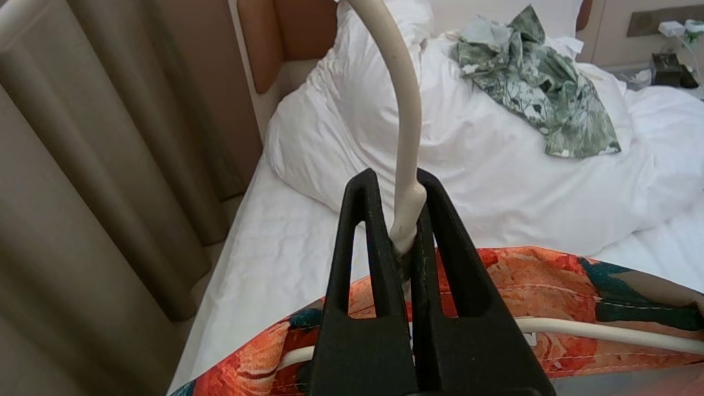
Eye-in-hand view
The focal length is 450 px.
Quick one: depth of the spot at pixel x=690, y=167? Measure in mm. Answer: About 996mm
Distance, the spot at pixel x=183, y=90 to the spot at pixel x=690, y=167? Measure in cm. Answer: About 177.7cm
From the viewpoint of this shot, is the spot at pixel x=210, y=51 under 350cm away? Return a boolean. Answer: True
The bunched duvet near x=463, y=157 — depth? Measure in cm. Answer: About 92.2cm
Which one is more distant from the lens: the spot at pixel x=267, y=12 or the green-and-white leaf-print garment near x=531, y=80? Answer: The spot at pixel x=267, y=12
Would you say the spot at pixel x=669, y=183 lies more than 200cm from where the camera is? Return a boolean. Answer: False
